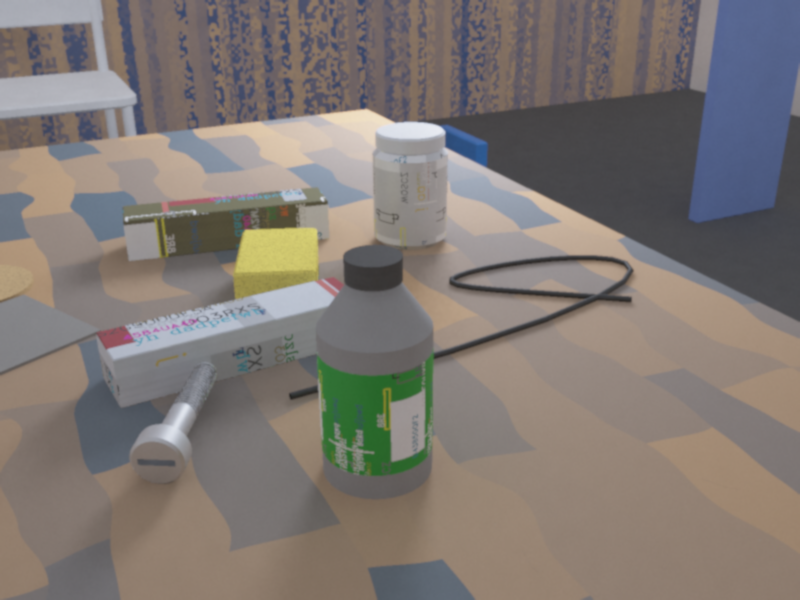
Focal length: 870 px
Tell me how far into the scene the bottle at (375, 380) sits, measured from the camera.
About 0.431 m from the camera.
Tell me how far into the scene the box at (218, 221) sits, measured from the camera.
About 0.774 m from the camera.
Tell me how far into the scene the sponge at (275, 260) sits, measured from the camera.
About 0.668 m from the camera.
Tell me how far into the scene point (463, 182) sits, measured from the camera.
About 0.967 m from the camera.
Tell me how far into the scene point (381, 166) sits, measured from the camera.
About 0.757 m from the camera.
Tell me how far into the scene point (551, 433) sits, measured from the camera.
About 0.517 m from the camera.
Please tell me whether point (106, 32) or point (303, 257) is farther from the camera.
Point (106, 32) is further away.
